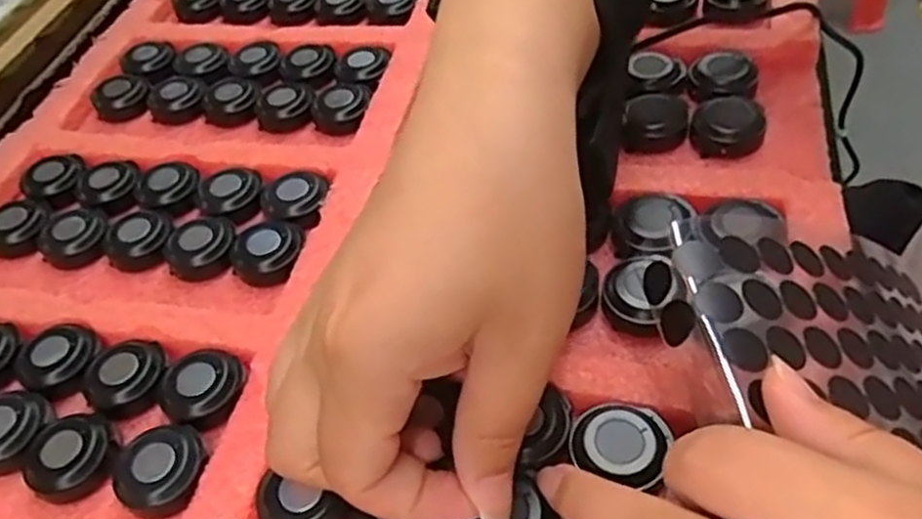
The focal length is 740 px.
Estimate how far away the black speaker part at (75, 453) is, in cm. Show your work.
Opposite edges: (24, 458), (113, 458)
Actual span ≈ 3.1 cm
Span in the image = 113 - 24 = 89 px
Depth = focal length × actual span / span in the image = 740 × 3.1 / 89 = 25.8 cm
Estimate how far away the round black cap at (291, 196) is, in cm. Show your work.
Opposite edges: (264, 187), (322, 204)
Actual span ≈ 2.6 cm
Span in the image = √((322 - 264)² + (204 - 187)²) = 60 px
Depth = focal length × actual span / span in the image = 740 × 2.6 / 60 = 32.1 cm
